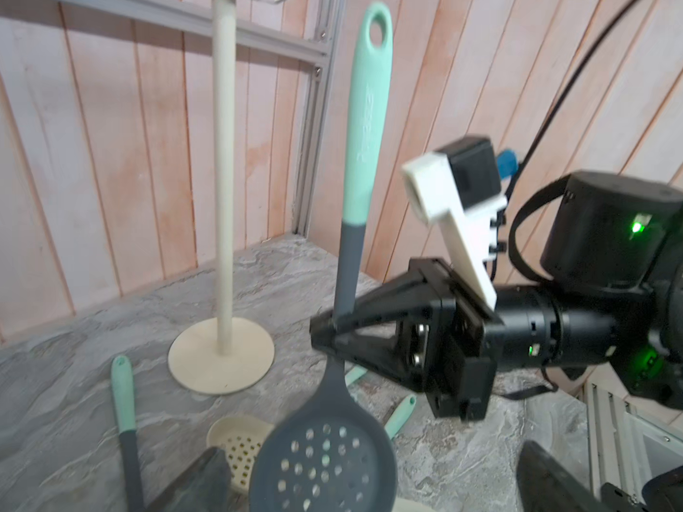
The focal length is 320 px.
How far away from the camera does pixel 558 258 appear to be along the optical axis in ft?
0.65

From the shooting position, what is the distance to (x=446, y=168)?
16.1 cm

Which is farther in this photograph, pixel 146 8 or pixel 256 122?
pixel 256 122

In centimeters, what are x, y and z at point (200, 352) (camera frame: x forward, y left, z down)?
(47.2, 19.5, 12.9)

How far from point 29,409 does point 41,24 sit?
0.39 meters

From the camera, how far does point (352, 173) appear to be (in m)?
0.17

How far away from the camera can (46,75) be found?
0.41m

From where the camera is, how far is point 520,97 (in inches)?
21.05

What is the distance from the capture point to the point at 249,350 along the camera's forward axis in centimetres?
49.1

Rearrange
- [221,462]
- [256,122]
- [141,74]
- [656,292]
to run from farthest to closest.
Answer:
[256,122], [141,74], [656,292], [221,462]

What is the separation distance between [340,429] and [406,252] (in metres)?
0.54

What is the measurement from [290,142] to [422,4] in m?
0.35

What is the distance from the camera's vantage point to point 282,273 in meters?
0.68

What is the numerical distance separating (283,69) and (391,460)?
64.9cm

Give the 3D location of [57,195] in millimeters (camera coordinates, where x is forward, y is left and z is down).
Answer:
(453, 356, -70)

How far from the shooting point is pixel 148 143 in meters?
0.52

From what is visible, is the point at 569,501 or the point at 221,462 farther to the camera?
the point at 221,462

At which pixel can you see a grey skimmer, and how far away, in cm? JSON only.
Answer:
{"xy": [322, 473], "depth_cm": 22.0}
